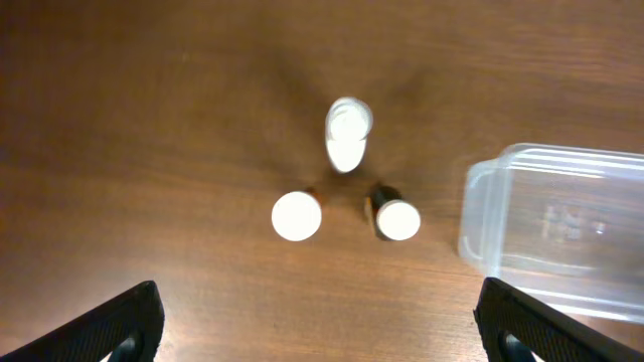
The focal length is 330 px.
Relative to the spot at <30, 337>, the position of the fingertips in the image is higher.
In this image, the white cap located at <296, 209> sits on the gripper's left.
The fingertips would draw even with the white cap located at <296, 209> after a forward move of 0.131 m.
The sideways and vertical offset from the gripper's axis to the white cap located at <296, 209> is 0.018 m to the left and 0.049 m down.
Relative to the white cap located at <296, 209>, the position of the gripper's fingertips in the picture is lower.
